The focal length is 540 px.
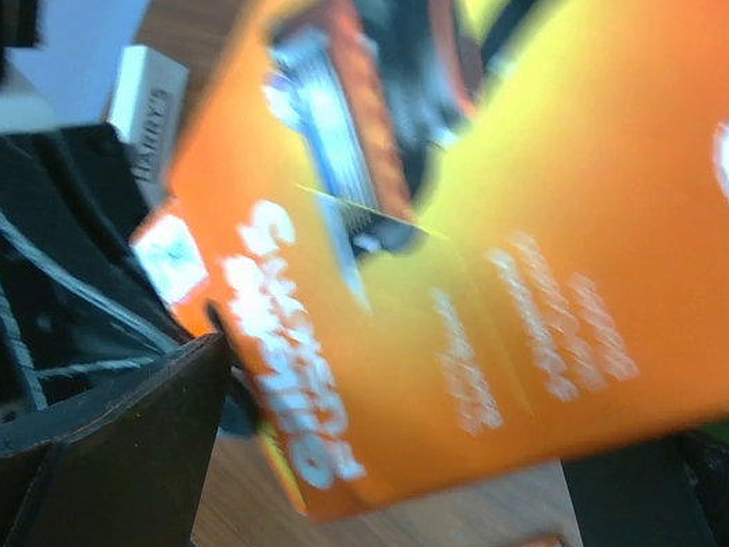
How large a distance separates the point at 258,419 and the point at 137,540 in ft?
0.177

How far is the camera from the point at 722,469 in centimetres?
6.7

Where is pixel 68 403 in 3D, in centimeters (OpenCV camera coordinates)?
(-5.2, 2.3, 9.7)

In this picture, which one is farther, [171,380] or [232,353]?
[232,353]

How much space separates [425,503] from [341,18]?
0.381m

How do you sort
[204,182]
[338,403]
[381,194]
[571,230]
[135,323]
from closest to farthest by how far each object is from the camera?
[571,230], [381,194], [338,403], [204,182], [135,323]

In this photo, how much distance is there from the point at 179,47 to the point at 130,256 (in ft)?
1.635

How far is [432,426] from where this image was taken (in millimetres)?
91

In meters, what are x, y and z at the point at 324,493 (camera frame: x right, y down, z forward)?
(-0.009, 0.050, 0.122)

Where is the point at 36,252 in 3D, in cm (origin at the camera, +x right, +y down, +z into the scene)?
(-9.8, -0.6, 16.4)

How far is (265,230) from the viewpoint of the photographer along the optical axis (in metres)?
0.115

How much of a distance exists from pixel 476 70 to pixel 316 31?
3.4 cm

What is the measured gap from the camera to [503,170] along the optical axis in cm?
6.9

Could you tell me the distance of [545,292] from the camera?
0.069 meters

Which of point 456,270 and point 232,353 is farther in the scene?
point 232,353

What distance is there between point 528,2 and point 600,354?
0.142 feet

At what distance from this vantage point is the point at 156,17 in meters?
0.623

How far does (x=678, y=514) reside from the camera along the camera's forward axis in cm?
7.7

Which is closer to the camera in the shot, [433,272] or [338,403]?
[433,272]

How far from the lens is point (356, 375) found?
0.103m

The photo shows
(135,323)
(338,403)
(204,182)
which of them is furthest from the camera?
(135,323)

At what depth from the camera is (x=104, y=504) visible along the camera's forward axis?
86mm
